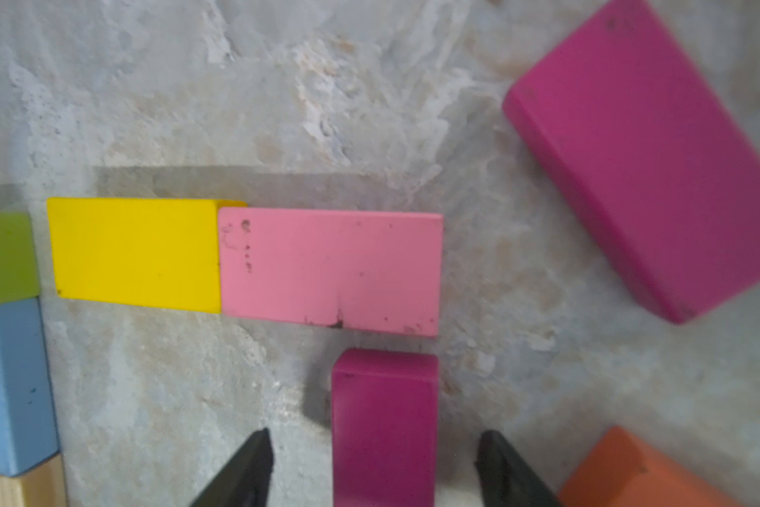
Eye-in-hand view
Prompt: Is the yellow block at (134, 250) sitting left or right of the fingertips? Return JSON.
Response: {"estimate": "left"}

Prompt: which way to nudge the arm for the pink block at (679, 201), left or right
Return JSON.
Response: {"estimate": "right"}

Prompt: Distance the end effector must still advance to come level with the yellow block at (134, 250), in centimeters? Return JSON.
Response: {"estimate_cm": 2.8}

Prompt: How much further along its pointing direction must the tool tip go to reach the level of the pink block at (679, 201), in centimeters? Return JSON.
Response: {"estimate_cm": 0.6}

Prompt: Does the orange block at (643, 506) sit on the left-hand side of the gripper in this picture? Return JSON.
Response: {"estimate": false}

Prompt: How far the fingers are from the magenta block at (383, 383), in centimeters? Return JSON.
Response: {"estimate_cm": 2.2}

